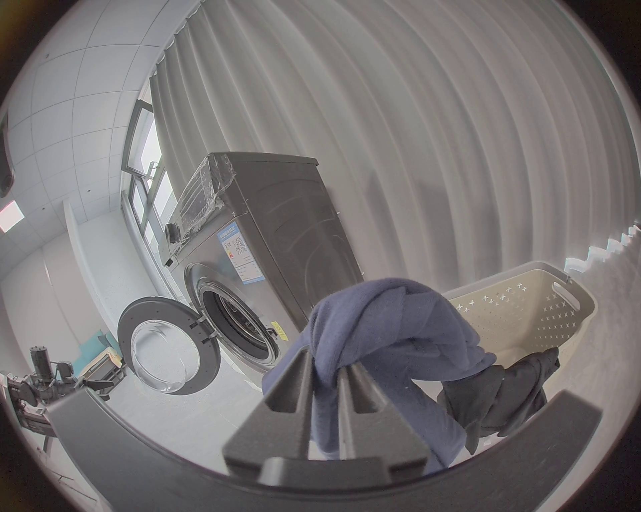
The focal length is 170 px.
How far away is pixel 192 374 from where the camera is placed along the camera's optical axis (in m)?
0.50

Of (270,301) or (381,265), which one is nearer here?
(270,301)

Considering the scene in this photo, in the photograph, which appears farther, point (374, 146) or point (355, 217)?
point (355, 217)

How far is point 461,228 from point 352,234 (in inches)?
17.99

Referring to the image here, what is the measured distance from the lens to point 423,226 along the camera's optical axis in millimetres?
700

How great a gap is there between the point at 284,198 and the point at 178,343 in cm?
63.3

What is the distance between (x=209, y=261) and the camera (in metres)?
0.35

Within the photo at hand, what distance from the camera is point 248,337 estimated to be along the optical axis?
1.982ft

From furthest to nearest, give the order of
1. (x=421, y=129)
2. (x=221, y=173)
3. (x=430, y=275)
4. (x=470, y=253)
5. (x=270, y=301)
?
(x=430, y=275) → (x=470, y=253) → (x=421, y=129) → (x=270, y=301) → (x=221, y=173)

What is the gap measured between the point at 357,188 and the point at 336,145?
21.2 centimetres

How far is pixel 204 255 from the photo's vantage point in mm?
348

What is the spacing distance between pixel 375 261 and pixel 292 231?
557 millimetres

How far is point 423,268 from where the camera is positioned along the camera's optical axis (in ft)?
2.45

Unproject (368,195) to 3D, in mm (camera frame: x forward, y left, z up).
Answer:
(719, -204, 260)

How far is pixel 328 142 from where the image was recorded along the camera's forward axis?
672 mm

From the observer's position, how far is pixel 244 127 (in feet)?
2.44

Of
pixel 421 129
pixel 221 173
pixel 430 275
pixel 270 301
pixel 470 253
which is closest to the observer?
pixel 221 173

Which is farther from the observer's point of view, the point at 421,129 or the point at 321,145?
the point at 321,145

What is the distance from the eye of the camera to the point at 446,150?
19.24 inches

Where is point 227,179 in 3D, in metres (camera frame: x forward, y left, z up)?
(0.250, 0.154, 0.124)

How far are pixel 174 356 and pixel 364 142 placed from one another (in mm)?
1044

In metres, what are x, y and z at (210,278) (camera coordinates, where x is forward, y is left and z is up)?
(0.410, 0.294, -0.062)

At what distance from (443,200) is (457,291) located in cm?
36.8
